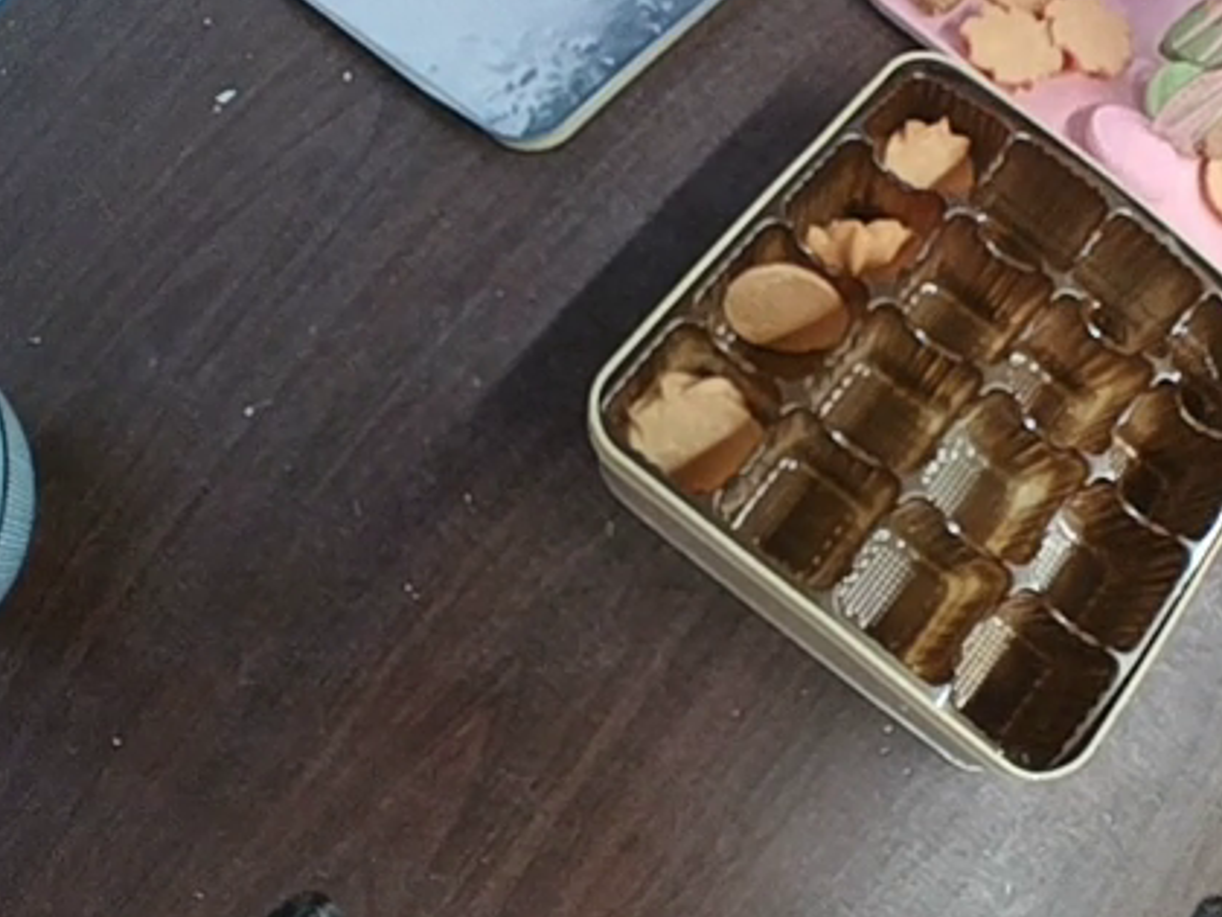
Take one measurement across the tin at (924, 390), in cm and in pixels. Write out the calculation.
Real size ≈ 18.1 cm
Edge pixels: (725, 237), (1188, 595)
Size in the image = √((1188 - 725)² + (595 - 237)²) = 585 px
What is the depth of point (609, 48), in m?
0.366
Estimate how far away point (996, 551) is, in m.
0.320
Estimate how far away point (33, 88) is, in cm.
34.7
